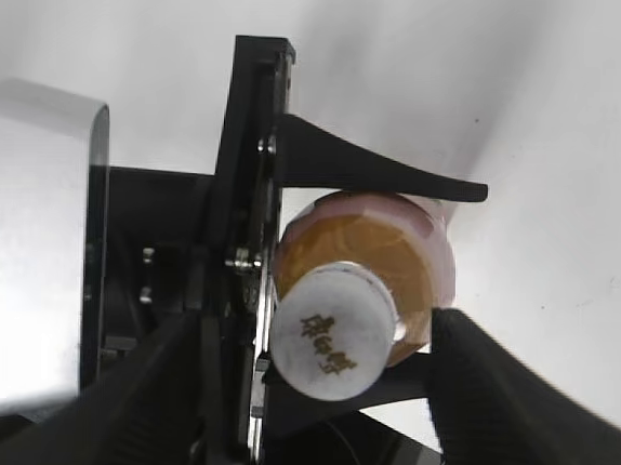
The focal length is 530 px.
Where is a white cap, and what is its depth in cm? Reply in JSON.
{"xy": [333, 330], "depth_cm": 12.2}
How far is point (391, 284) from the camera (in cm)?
15.7
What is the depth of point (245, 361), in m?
0.193
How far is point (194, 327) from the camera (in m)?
0.111
